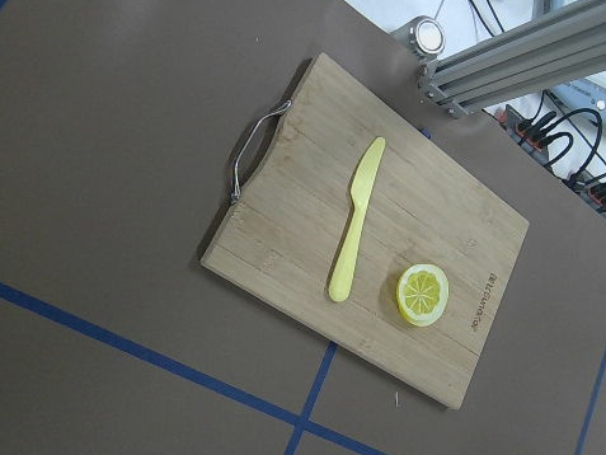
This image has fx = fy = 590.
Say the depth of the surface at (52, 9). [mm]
485 mm
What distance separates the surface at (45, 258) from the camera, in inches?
18.6 in
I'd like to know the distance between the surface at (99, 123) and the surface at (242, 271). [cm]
17.3 cm
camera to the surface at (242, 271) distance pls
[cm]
53.1 cm
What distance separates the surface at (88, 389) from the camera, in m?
0.482 m
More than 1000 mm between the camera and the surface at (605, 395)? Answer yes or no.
no
